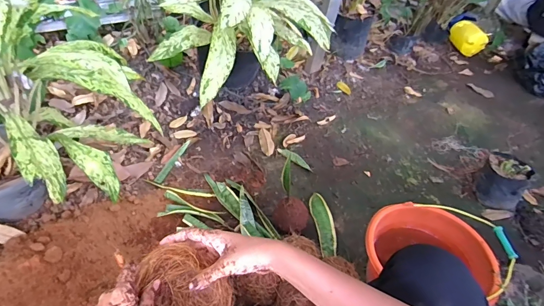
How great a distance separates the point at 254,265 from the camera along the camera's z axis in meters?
0.412

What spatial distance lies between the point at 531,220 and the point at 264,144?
2.783 feet

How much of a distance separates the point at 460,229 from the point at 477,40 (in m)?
1.253

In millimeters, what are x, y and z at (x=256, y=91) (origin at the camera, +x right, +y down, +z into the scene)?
(-63, -244, 1371)

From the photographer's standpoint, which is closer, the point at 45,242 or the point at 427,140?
the point at 45,242

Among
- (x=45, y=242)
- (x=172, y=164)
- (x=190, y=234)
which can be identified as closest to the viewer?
(x=190, y=234)

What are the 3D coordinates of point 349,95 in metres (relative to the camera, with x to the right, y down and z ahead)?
(0.321, -0.238, 1.467)

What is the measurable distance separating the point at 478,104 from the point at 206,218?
3.971ft

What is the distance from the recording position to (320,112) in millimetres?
1379

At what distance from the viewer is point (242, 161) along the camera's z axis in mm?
1159

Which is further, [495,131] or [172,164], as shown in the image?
[495,131]

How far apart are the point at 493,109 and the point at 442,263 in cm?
124.3

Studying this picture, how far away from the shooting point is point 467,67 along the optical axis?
1.680 meters

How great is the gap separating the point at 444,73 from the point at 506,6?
51.2 cm

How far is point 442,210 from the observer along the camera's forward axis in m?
0.847

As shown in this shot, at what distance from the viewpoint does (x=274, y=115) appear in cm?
132.7

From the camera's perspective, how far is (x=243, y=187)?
1.070 metres

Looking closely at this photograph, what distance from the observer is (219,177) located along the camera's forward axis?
1.106 metres

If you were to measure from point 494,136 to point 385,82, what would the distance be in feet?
1.522

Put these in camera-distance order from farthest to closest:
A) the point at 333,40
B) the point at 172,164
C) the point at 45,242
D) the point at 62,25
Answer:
the point at 333,40 > the point at 62,25 > the point at 172,164 > the point at 45,242

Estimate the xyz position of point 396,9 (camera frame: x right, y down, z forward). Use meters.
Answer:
(0.583, -0.674, 1.667)

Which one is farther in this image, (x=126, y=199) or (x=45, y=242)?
(x=126, y=199)

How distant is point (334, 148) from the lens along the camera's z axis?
124.6 cm
